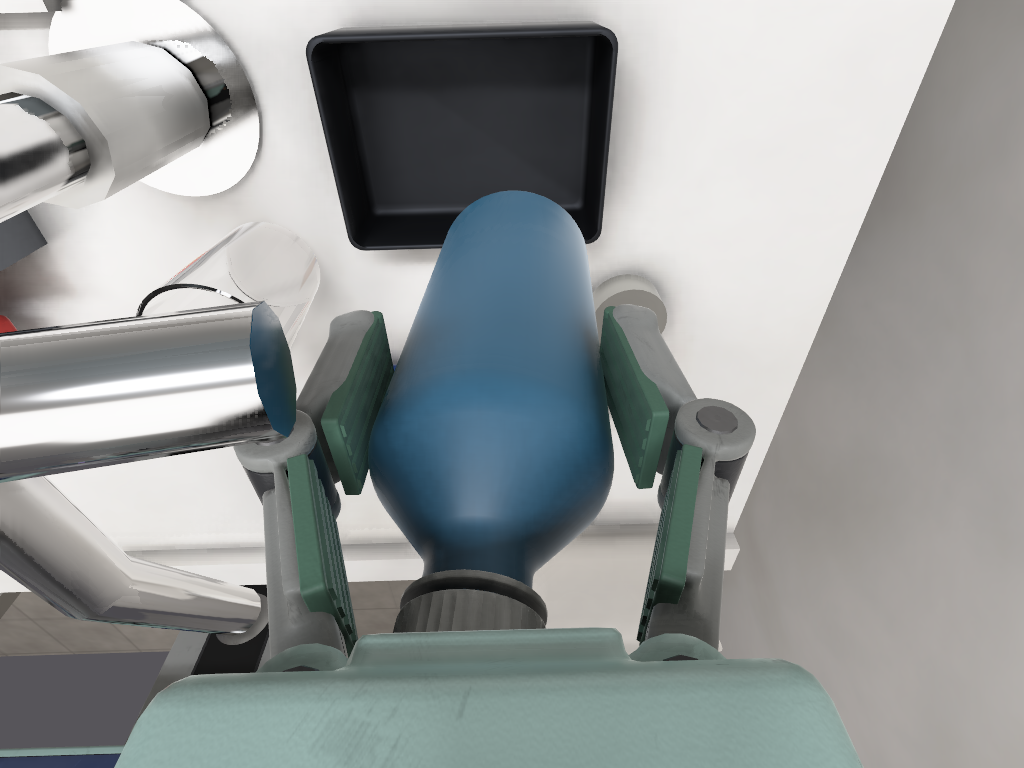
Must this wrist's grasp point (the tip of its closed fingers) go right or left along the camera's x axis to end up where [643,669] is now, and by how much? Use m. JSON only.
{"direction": "right", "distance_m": 0.018}

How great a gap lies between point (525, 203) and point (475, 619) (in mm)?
145

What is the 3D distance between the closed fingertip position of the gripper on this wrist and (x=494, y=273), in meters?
0.027

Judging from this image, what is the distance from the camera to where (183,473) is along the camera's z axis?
0.468 metres

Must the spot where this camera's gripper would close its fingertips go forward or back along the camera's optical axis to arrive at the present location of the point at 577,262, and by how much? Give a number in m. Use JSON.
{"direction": "forward", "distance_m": 0.033}

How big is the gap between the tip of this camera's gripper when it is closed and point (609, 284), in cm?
23.2

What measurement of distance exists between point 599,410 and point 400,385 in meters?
0.046

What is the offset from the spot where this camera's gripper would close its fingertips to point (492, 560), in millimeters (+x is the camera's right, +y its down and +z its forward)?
(0, 37, -43)

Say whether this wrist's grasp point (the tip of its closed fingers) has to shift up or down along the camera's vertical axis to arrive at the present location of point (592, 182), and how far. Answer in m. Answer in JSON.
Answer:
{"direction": "up", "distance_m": 0.110}

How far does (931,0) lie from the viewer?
0.259 m

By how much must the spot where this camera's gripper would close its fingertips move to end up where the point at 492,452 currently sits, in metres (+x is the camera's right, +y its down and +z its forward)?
(0.000, 0.018, -0.036)

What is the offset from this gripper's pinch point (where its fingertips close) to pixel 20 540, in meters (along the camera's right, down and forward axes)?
(-0.173, 0.061, 0.046)

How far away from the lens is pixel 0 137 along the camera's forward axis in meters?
0.174

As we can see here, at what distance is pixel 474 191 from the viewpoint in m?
0.312

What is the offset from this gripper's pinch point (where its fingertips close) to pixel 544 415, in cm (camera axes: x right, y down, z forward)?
(1.1, 1.1, -3.3)

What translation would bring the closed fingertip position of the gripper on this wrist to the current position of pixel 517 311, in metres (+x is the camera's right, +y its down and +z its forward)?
(0.005, -0.014, -0.011)

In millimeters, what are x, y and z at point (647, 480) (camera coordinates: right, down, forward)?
(31, 22, 116)

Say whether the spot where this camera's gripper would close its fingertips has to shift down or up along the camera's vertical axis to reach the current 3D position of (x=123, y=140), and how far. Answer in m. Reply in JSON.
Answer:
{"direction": "up", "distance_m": 0.099}

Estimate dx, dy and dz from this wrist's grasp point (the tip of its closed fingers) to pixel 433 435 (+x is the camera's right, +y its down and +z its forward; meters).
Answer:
(-0.012, 0.015, -0.033)

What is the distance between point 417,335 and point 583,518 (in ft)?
0.201
